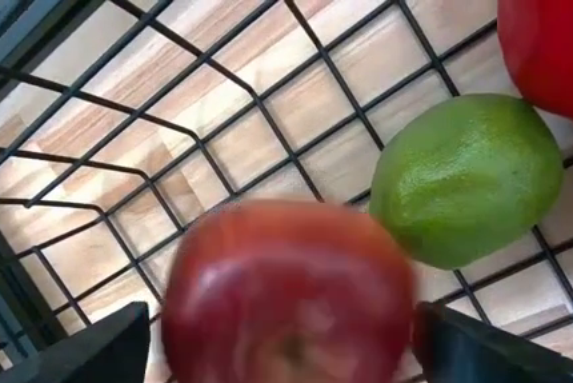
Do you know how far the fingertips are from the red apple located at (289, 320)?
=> approximately 1.8 centimeters
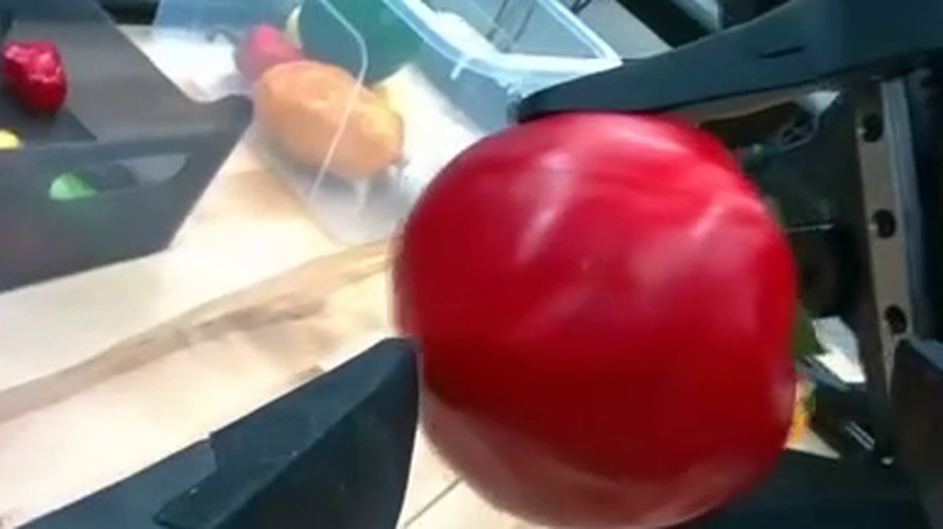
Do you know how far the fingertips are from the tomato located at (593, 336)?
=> approximately 1.5 centimeters
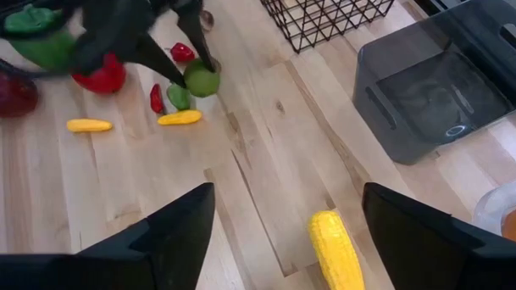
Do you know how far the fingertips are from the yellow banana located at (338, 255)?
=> approximately 19.4 centimeters
